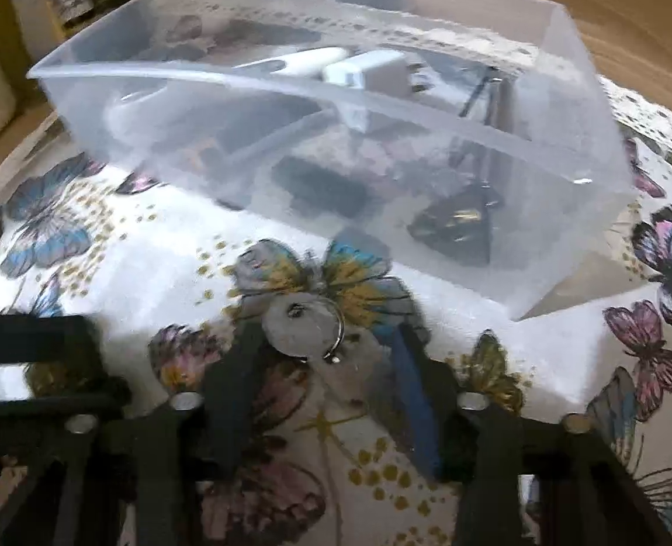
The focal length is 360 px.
Can you tell if pixel [604, 272] is closer to the camera than pixel [399, 14]? (yes/no)
yes
Between pixel [313, 348] and pixel [24, 189], which is nearer the lens?
pixel [313, 348]
Out of pixel [613, 311] and pixel [318, 140], which one is the farther away?
pixel [613, 311]
So how far is pixel [318, 140] from pixel [411, 344] (centimetres)?
7cm
Find the real distance, not the image one, between pixel [24, 189] and pixel [399, 14]. Report lengths in centimetres.
29cm
